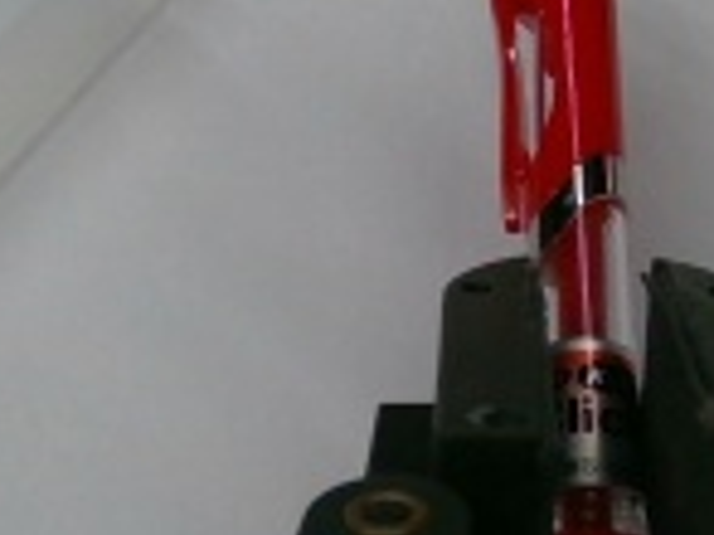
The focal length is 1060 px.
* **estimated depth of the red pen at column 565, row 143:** 98 mm
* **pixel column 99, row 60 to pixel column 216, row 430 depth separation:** 35 mm
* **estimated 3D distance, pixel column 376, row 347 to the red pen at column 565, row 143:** 57 mm
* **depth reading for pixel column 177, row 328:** 155 mm
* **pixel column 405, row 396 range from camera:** 143 mm
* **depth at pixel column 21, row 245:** 167 mm
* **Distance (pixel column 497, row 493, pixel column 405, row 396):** 73 mm
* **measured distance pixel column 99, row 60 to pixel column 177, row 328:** 53 mm
